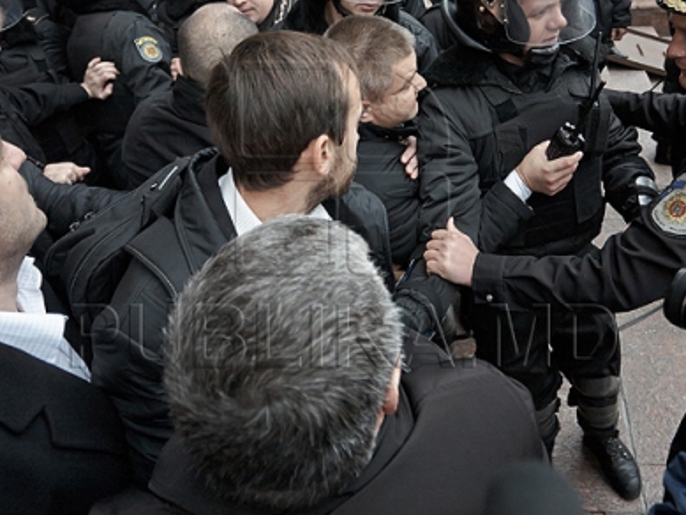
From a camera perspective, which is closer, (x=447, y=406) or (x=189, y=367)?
(x=189, y=367)

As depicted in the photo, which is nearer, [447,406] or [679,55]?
[447,406]

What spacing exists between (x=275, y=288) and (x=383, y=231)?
1033 mm

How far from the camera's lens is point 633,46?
5719mm

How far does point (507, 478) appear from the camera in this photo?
790 millimetres

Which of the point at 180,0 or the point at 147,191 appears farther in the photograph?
the point at 180,0

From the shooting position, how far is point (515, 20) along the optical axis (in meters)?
2.10

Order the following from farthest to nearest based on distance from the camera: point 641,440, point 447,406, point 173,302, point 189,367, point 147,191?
point 641,440
point 147,191
point 173,302
point 447,406
point 189,367

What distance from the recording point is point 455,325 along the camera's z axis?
2225 mm

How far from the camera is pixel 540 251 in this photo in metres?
2.34

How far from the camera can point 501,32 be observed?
2117 millimetres

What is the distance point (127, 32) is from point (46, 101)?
1.77 ft

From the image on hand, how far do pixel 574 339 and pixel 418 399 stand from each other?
4.83ft

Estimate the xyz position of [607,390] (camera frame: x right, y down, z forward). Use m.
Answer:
(1.06, 0.53, 2.55)

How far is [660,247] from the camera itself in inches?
68.2

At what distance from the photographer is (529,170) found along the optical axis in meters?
2.04

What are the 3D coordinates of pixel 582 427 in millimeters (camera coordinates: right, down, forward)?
(1013, 713, 2711)

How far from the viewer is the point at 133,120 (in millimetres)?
2581

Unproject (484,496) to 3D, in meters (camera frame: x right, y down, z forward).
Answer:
(0.21, 0.35, 0.97)

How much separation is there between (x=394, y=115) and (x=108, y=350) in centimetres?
124

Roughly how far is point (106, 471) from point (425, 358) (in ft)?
2.33

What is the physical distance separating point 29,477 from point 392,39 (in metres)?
1.64

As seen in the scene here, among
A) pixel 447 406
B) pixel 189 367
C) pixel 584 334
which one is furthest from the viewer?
pixel 584 334
